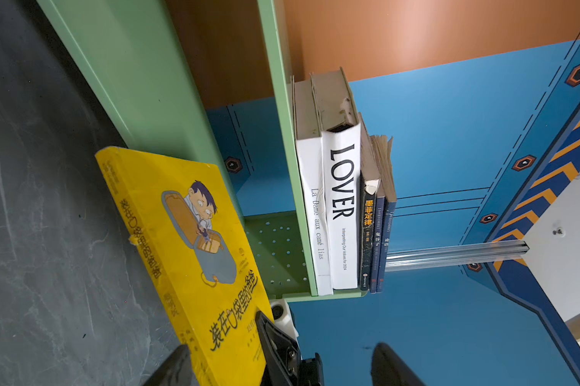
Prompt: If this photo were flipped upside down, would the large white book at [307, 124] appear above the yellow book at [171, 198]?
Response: No

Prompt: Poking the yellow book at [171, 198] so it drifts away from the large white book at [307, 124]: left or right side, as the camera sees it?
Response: Right

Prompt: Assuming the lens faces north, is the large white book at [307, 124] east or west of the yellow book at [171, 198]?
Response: East

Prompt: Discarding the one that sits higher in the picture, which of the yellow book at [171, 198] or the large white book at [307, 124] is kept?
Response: The yellow book

